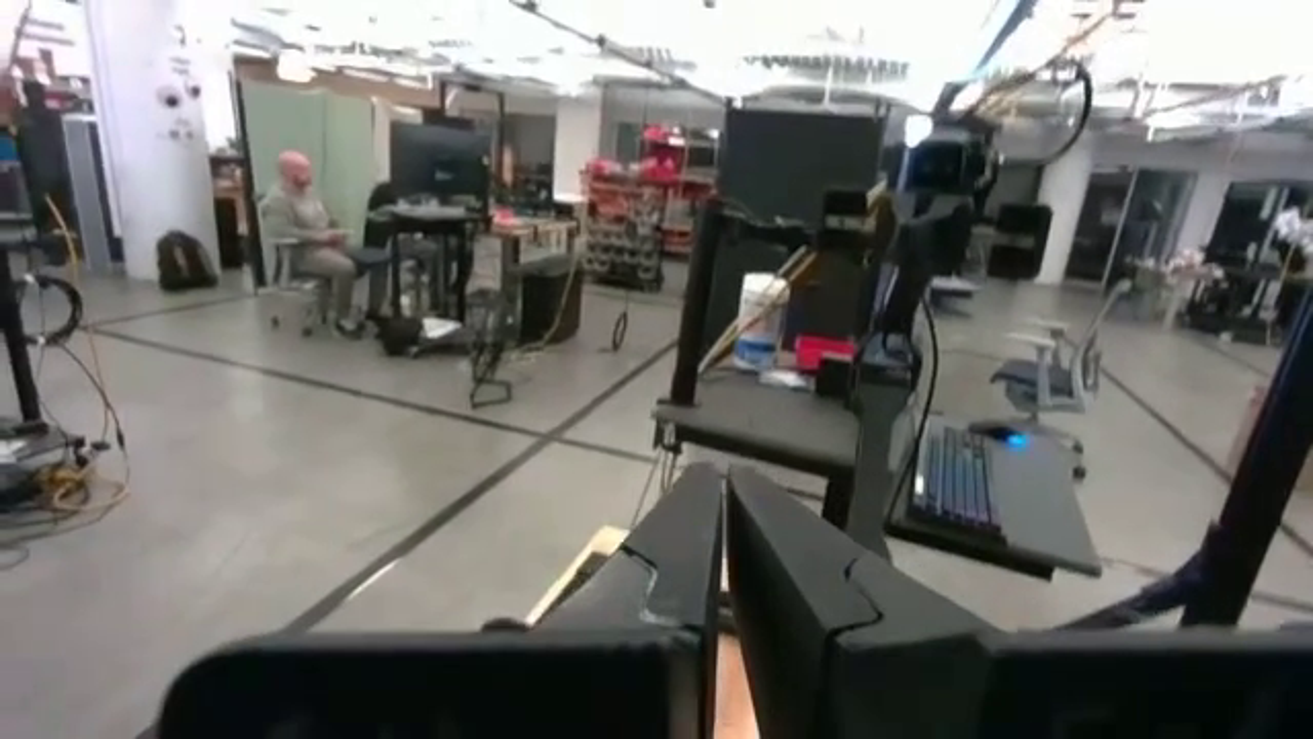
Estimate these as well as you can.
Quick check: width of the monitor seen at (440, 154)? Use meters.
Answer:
0.56 meters
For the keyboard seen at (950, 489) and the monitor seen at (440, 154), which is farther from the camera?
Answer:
the monitor
